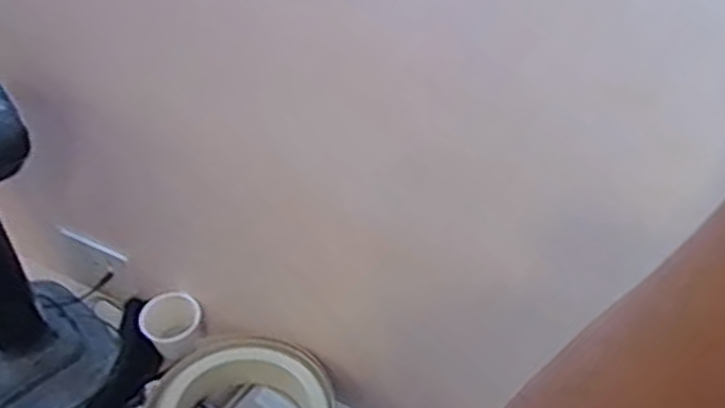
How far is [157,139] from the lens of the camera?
1.130 metres

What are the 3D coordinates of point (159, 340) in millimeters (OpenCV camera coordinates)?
(-265, 179, 1128)

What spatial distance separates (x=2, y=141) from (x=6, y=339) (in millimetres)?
336

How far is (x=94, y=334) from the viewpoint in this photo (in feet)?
3.837

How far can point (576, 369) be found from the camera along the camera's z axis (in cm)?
28.4

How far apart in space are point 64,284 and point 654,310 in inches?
43.39

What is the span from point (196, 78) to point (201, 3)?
0.401 feet

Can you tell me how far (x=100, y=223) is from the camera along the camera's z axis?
120.2cm

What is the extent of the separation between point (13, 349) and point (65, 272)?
13.8cm

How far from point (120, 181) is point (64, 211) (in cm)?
9.4

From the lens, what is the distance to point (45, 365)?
1.121 metres

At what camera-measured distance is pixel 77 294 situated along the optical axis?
1.231 m

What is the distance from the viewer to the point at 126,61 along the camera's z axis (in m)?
1.020

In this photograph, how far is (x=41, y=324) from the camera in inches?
44.16

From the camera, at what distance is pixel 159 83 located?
1.062m

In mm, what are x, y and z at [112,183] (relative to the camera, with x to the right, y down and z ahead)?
(-340, -29, 1167)

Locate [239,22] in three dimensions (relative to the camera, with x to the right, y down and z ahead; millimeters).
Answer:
(-147, -218, 1019)
